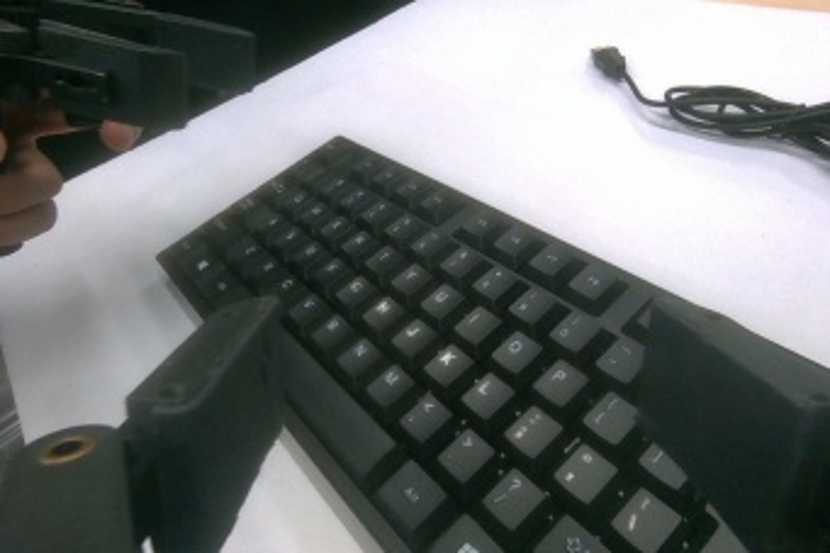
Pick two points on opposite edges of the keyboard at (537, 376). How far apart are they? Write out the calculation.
True size ≈ 12.6 cm
Edge pixels: (359, 516), (653, 287)
Apparent size = √((653 − 359)² + (516 − 287)²) = 373 px
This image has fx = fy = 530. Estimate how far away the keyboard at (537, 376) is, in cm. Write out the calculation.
Depth = focal length × true size ÷ apparent size = 530 × 12.6 ÷ 373 = 17.9 cm
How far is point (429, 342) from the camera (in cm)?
19.2
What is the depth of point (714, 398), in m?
0.078
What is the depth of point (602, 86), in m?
0.332
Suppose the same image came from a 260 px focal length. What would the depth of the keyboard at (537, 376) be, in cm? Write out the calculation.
Depth = focal length × true size ÷ apparent size = 260 × 12.6 ÷ 373 = 8.8 cm
